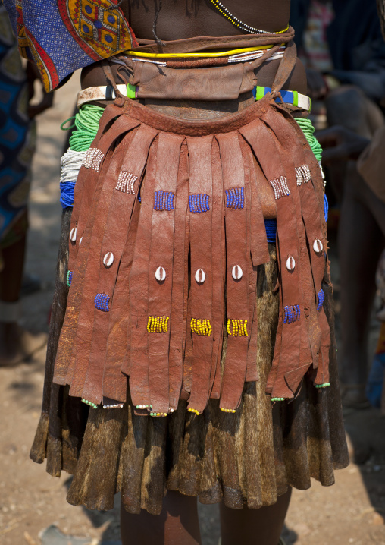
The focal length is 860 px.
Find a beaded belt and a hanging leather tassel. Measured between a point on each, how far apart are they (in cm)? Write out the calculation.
Beaded belt: at (134, 93), depth ≈ 123.0 cm
Hanging leather tassel: at (114, 255), depth ≈ 120.6 cm
Difference across the image ≈ 23.3 cm
Depth difference = 123.0 − 120.6 = 2.4 cm
Total distance = √(difference across the image² + depth difference²) = √(23.3² + 2.4²) = 23.4 cm
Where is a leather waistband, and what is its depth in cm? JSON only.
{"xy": [192, 123], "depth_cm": 120.7}
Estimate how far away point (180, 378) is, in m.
1.22
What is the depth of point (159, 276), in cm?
119.5
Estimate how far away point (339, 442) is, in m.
1.38
